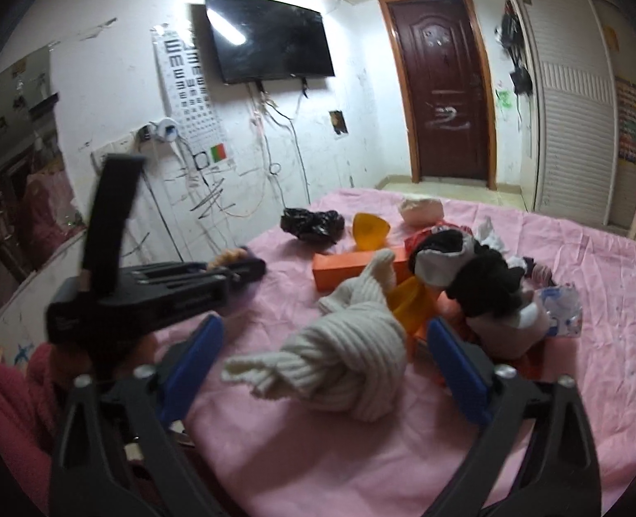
Need to know the nearer one: the orange box seen at (x=341, y=267) or the yellow cup seen at (x=370, y=232). -> The orange box, by the look of it.
distance camera the black plastic bag seen at (x=310, y=224)
(in millimetres) -> It's roughly 287 millimetres from the lens.
Nearer to camera: the surface at (x=539, y=287), or the surface at (x=315, y=387)? -> It looks like the surface at (x=315, y=387) is nearer.
